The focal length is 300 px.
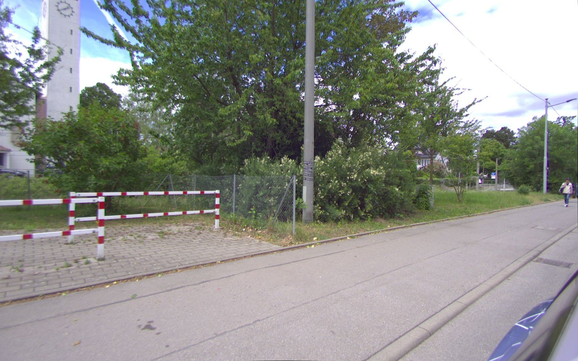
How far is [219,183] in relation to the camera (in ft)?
33.6

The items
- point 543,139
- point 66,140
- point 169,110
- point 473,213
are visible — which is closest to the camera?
point 66,140

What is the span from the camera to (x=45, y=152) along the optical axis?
22.9ft

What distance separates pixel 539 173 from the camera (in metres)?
30.4

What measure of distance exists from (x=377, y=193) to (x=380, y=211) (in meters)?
1.24

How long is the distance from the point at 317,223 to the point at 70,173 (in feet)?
22.4

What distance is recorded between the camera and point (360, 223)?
27.8ft

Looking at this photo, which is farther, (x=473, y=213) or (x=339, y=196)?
(x=473, y=213)

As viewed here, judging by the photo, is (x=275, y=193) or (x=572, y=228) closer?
(x=275, y=193)

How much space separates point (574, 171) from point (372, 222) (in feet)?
122

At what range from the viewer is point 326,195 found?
8.57 metres

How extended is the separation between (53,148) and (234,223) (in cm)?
465

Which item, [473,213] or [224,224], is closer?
[224,224]

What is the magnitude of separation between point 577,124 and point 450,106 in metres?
30.4

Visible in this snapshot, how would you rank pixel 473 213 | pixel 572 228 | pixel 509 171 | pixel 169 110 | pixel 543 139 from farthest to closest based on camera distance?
pixel 509 171
pixel 543 139
pixel 169 110
pixel 473 213
pixel 572 228

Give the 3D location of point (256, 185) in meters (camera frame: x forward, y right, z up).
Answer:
(8.48, -0.81, -0.24)

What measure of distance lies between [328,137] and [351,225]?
7141mm

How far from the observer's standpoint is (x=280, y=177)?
808 centimetres

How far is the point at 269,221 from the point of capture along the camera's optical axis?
7.45 meters

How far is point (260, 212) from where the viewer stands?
875 cm

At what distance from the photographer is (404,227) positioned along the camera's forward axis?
8.41 metres

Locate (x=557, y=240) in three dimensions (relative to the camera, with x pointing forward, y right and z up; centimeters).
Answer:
(746, 678, -151)

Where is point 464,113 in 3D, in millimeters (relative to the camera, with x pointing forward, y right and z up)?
(18076, 10880, 3722)
